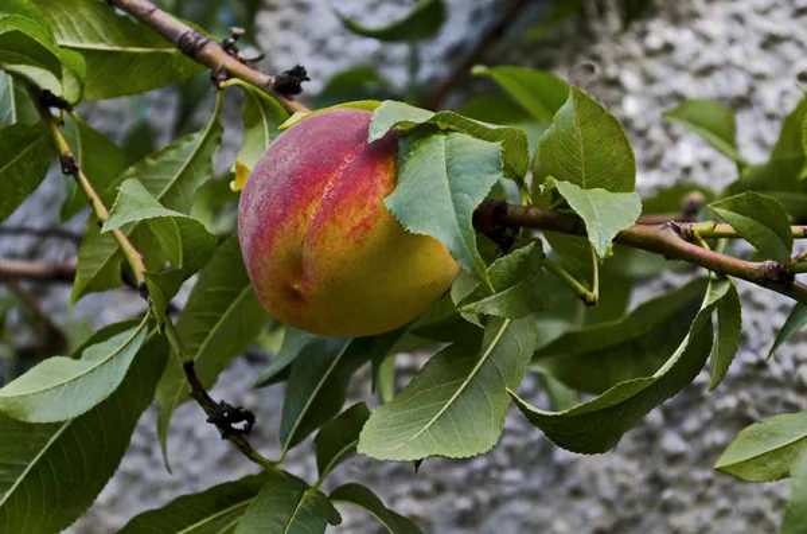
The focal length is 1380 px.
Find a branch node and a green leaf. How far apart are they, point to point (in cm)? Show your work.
Branch node: pixel (232, 420), depth ≈ 42.6 cm
Green leaf: pixel (213, 327), depth ≈ 50.3 cm
Difference in the image plane ≈ 3.0 cm
Depth difference = 50.3 − 42.6 = 7.7 cm
Distance = √(difference in the image plane² + depth difference²) = √(3.0² + 7.7²) = 8.3 cm
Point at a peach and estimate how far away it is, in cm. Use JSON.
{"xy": [335, 233], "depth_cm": 38.8}
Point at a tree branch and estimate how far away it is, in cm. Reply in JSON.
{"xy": [137, 272], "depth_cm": 44.2}
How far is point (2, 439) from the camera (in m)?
0.450
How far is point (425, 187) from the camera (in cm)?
37.0
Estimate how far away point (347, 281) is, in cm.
39.1
